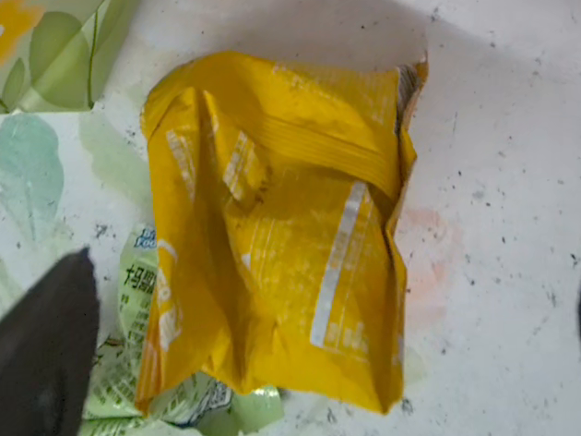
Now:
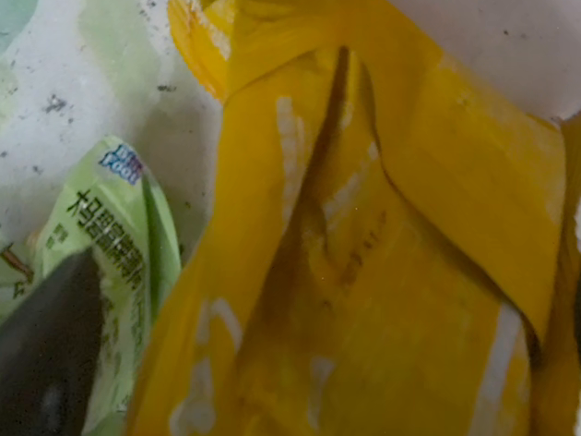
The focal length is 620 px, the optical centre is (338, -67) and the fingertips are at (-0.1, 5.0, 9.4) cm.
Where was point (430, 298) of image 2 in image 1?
[303, 198]
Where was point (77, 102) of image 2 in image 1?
[113, 222]
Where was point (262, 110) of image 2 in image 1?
[166, 140]
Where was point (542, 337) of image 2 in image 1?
[388, 190]
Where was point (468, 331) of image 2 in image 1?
[329, 204]
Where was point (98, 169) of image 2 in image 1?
[134, 250]
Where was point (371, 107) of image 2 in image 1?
[228, 112]
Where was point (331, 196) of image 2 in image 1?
[224, 171]
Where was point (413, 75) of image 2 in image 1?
[257, 81]
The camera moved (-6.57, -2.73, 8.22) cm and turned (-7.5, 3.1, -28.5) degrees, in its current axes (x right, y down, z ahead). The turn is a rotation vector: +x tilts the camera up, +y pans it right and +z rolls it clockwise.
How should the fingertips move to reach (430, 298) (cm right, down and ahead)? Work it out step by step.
Same point in image 1: (303, 198)
Lens distortion: small
With the camera's turn undone = (303, 198) rotated by (7.5, -3.1, 28.5) degrees = (174, 57)
Shift in x = 174 - 430 = -256 px
Pixels from centre = 174 - 338 = -164 px
Depth = (focal length · move right - pixels from centre · move ahead) / shift = (620 · (-6.57) - (-164) · 8.22) / (-256) = (-4073.4 - (-1348.08)) / (-256) = -2725.32 / (-256) = 10.6 cm
Right of the camera ≈ 1.6 cm
Down from the camera ≈ 5.8 cm
From the fingertips = (right, down, depth) - fingertips = (1.6, 5.8, 10.6) - (-0.1, 5.0, 9.4) = (1.7, 0.8, 1.2) cm
Between the fingers? maybe
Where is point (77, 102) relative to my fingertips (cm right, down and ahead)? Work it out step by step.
Same point in image 1: (113, 222)
Lens distortion: small, but non-square pixels can throw off triangulation
Depth by eye ≈ 17.7 cm
Right of the camera ≈ -7.5 cm
Down from the camera ≈ 4.5 cm
From the fingertips = (right, down, depth) - fingertips = (-7.5, 4.5, 17.7) - (-0.1, 5.0, 9.4) = (-7.4, -0.5, 8.3) cm
Between the fingers? no
